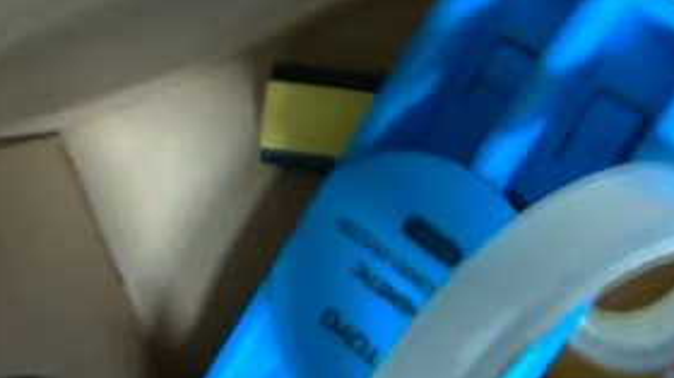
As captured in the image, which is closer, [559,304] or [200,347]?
[559,304]

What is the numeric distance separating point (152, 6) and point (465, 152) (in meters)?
0.068

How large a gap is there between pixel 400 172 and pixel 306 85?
3.8cm

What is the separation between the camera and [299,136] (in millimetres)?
175

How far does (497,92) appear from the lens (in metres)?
0.149

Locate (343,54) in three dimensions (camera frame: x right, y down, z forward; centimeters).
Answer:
(0.1, -3.3, 18.7)

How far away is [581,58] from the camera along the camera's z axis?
5.59 inches

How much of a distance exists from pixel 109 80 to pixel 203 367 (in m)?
0.083

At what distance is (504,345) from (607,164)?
50 mm

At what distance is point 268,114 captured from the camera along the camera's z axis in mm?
174

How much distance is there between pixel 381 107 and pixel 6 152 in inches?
3.21

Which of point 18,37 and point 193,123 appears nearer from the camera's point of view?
point 18,37

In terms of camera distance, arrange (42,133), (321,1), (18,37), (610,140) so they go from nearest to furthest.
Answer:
(18,37)
(610,140)
(321,1)
(42,133)

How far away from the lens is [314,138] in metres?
0.175

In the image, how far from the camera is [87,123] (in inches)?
7.61

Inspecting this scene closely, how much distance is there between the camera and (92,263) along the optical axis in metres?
0.187

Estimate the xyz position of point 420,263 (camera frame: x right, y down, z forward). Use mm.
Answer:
(15, 13, 143)

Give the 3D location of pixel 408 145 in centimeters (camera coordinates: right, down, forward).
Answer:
(1.3, -0.9, 15.2)

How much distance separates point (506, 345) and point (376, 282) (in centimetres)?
4.3

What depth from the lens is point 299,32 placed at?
0.187m

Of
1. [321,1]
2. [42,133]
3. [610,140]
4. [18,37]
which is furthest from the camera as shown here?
[42,133]

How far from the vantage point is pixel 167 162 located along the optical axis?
19.4cm
